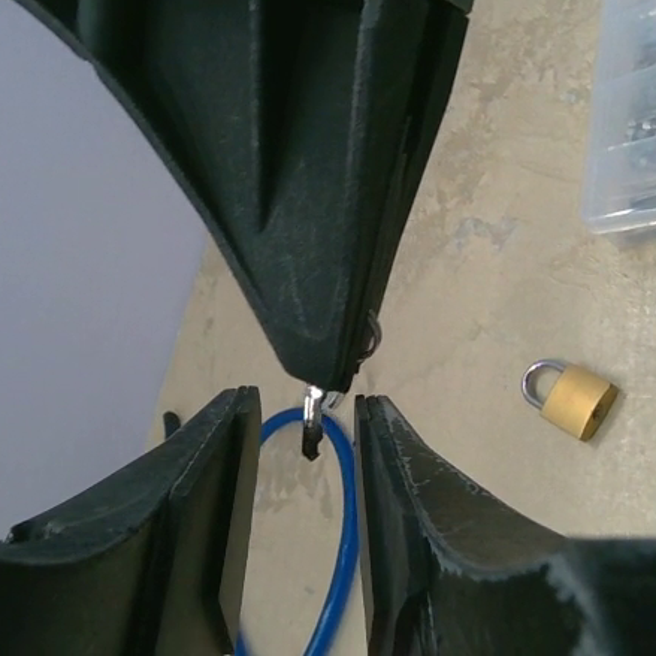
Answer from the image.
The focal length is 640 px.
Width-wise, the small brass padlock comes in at four centimetres.
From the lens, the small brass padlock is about thirty-six centimetres away.
